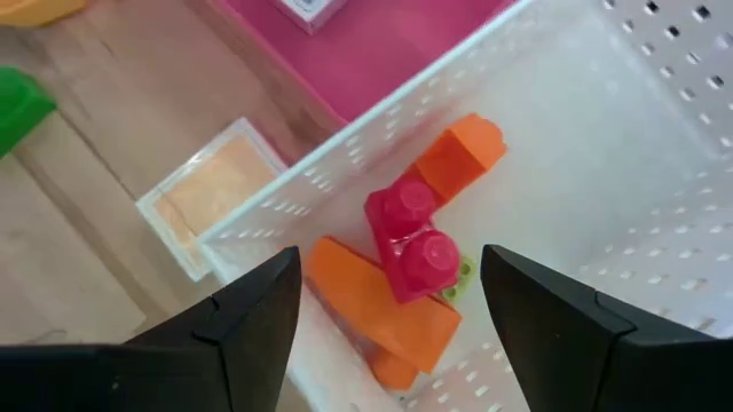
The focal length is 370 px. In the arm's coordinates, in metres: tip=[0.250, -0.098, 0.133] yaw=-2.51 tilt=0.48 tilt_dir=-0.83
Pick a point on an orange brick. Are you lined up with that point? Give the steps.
Orange brick: pixel (410, 327)
Spot straight below the gripper: (394, 259)
Gap right in the picture ≈ 0.010 m
Gap up in the picture ≈ -0.041 m
Picture right, in the arm's axes = (cos(yaw), sin(yaw)) = (cos(-2.51), sin(-2.51)) = (-0.807, -0.590)
Picture up, in the arm's axes = (-sin(yaw), cos(yaw)) = (0.590, -0.807)
Move = gap right · picture right + gap up · picture up = 0.010 · (-0.807, -0.590) + (-0.041) · (0.590, -0.807) = (-0.032, 0.027) m
Goal = tip + move = (0.250, -0.098) + (-0.032, 0.027) = (0.218, -0.071) m
Length of the move = √((-0.032)² + 0.027²) = 0.042 m
Lined up (within 0.02 m)? 0.042 ≥ 0.02, so no
